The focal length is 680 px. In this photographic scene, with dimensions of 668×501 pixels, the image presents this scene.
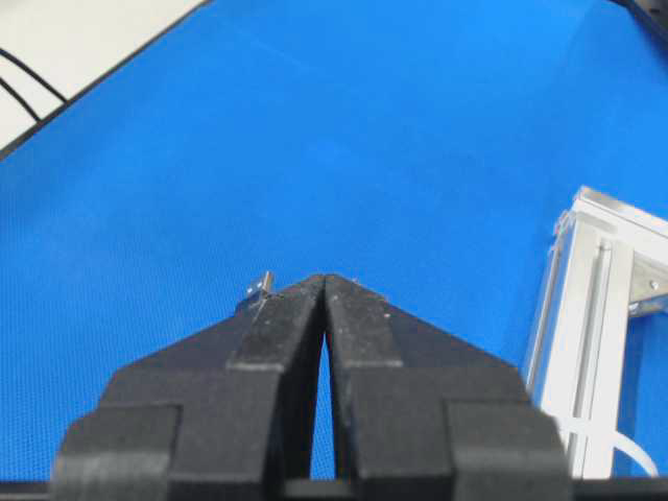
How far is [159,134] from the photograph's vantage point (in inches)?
12.84

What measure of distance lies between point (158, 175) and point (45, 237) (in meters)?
0.059

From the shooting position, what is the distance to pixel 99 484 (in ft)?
0.258

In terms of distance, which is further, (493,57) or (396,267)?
(493,57)

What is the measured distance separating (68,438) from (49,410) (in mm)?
164

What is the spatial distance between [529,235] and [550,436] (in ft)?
0.890

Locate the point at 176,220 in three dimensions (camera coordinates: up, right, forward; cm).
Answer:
(1.7, -6.6, 29.4)

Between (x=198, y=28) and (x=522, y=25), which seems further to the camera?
(x=522, y=25)

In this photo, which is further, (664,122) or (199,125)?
(664,122)

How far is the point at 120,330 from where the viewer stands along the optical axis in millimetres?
254

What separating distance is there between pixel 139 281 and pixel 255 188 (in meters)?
0.075

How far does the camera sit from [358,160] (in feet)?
1.134

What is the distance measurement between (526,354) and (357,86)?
186mm

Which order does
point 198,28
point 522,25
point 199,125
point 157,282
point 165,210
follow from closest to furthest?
point 157,282, point 165,210, point 199,125, point 198,28, point 522,25

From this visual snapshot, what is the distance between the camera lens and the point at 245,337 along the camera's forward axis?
10.5 centimetres

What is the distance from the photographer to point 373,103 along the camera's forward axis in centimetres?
38.0

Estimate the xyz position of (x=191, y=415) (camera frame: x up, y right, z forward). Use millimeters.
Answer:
(-19, -17, 82)

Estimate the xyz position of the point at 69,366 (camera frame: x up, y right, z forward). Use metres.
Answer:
(-0.038, -0.092, 0.240)

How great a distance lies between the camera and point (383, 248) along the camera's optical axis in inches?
12.22

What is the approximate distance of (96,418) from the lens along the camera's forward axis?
0.267 ft

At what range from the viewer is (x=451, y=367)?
0.096m

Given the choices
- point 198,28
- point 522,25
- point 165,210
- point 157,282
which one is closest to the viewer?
point 157,282

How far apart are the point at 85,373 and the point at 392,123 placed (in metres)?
0.213
